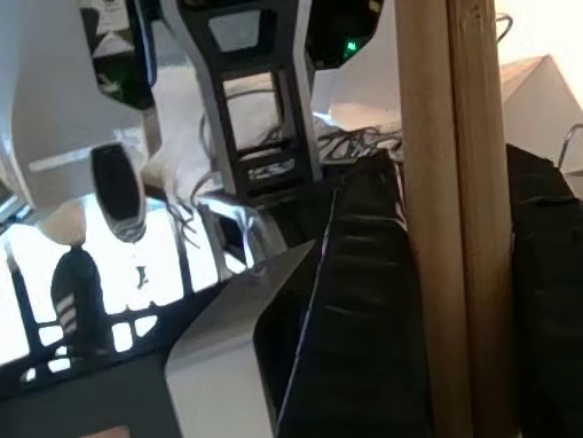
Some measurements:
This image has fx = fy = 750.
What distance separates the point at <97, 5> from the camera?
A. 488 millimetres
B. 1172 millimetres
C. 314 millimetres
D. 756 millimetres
D.
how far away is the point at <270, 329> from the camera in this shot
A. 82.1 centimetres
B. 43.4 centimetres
B.
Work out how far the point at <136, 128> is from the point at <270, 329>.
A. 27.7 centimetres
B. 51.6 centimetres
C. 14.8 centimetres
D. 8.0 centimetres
B.
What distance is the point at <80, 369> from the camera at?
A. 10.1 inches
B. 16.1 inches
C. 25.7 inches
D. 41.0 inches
B.
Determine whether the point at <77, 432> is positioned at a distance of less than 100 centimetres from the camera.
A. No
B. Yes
B.
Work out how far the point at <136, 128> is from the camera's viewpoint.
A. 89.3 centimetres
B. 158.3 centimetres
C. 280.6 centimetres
A.
